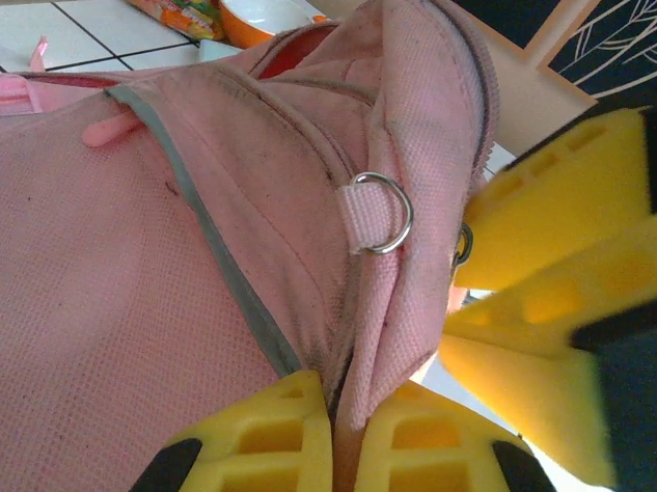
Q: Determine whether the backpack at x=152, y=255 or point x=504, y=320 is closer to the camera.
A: Point x=504, y=320 sits closer.
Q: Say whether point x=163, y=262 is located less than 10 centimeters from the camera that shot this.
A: No.
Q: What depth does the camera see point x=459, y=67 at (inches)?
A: Around 3.6 inches.
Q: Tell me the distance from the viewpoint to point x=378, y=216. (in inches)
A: Depth: 2.9 inches.
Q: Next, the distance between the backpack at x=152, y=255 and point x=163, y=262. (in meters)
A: ~0.007 meters
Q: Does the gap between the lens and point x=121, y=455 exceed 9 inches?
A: No.
